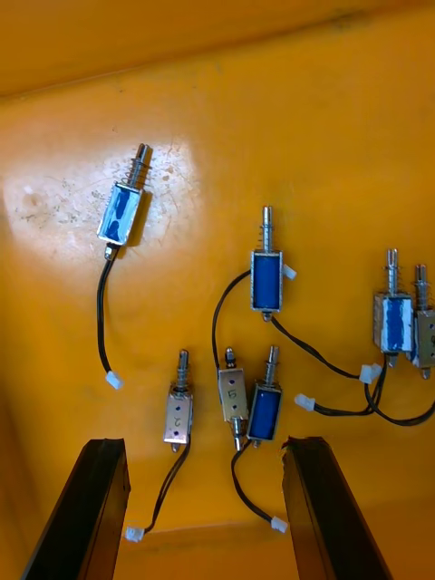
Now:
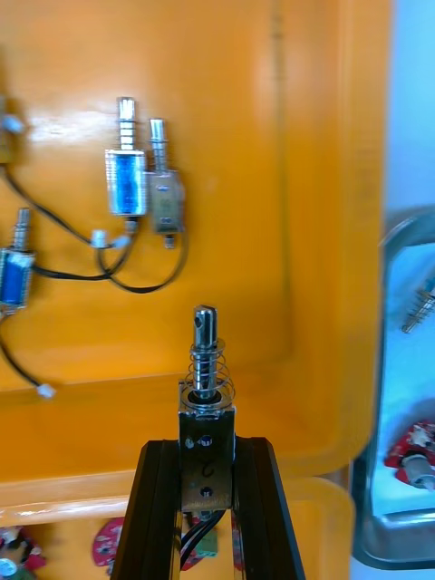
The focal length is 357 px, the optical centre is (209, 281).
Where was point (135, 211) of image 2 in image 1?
[401, 347]
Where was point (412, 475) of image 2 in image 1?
out of view
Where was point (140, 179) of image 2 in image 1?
[406, 319]
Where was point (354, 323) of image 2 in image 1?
out of view
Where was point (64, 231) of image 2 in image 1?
[312, 364]
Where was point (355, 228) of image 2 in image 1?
out of view
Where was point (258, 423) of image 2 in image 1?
out of view
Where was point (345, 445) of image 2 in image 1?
out of view
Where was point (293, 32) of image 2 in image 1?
out of view
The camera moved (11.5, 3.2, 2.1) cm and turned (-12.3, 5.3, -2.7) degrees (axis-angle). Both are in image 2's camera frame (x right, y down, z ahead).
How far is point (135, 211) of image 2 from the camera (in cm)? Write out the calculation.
Match in image 1: (401, 347)
Lens distortion: small
Corrected for the turn = (401, 347) rotated by (12.3, -5.3, 2.7) degrees = (356, 276)
Parallax in x = 356 − 135 = 221 px
Pixels from centre = 356 − 209 = 147 px
Depth = (focal length × move right − pixels from centre × move ahead) ÷ parallax = (357 × 11.5 − 147 × 2.1) ÷ 221 = (4105.5 − 308.7) ÷ 221 = 3796.8 ÷ 221 = 17.2 cm
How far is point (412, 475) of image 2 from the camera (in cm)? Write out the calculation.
Match in image 1: out of view, so can't triangulate
Depth ≈ 23.0 cm
